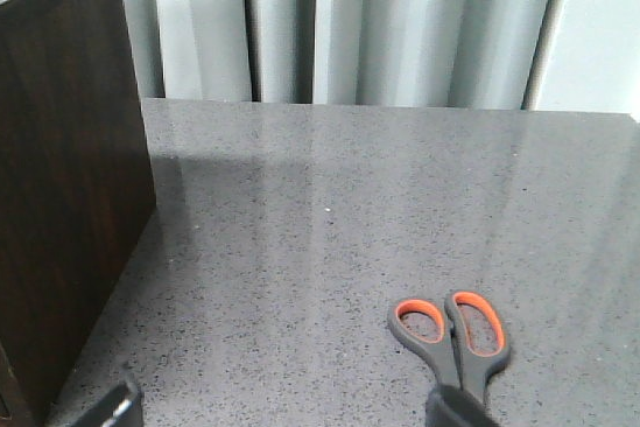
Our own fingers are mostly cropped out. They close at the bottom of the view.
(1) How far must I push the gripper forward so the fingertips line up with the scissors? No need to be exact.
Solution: Along the tool axis, the scissors sit beyond the tool tip by 0.21 m.
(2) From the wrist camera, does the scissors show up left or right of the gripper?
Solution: To center on the scissors, the arm must translate right.
